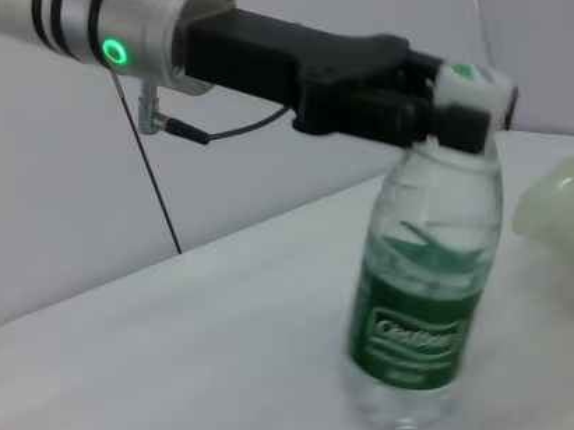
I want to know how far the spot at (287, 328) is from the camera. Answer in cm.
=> 60.1 centimeters
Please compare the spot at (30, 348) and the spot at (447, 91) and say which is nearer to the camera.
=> the spot at (447, 91)
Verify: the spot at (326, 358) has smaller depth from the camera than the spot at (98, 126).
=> yes
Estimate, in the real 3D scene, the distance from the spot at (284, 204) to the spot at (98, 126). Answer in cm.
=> 20.9 centimeters
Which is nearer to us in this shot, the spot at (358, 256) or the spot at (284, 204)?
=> the spot at (358, 256)
